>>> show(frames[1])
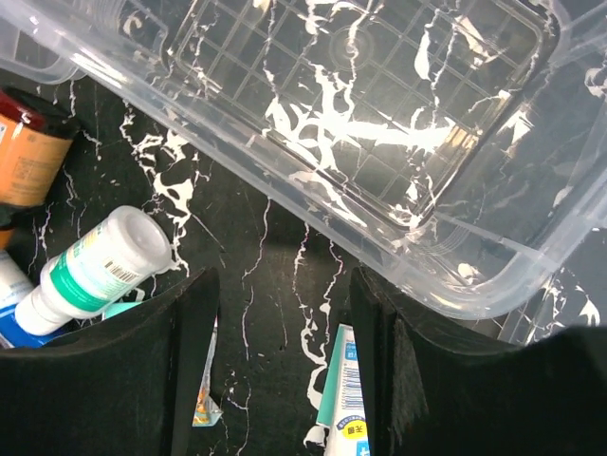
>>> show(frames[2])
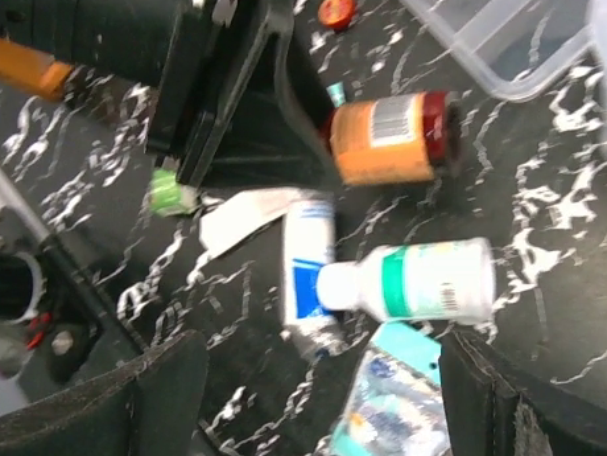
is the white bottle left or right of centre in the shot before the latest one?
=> left
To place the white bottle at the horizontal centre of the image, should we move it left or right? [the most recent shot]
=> left
